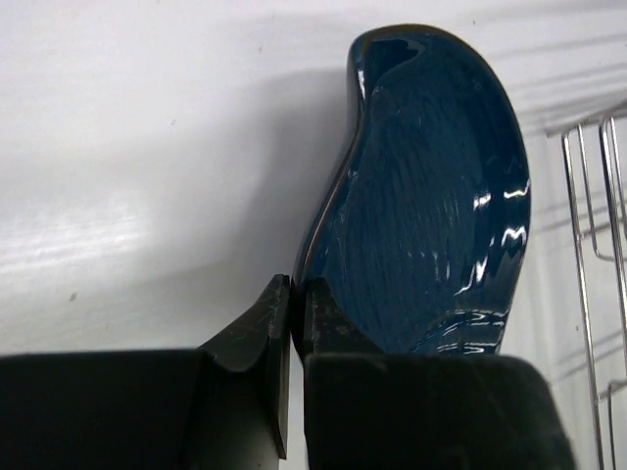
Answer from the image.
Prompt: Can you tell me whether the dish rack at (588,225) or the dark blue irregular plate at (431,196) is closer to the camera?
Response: Should be the dark blue irregular plate.

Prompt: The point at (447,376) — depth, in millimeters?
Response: Its depth is about 33 millimeters.

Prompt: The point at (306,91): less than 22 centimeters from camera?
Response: Yep.

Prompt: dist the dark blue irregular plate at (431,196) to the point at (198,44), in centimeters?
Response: Close to 11.9 centimeters.

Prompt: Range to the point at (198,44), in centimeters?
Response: It's about 16.0 centimeters away.

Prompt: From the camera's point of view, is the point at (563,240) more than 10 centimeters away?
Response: Yep.

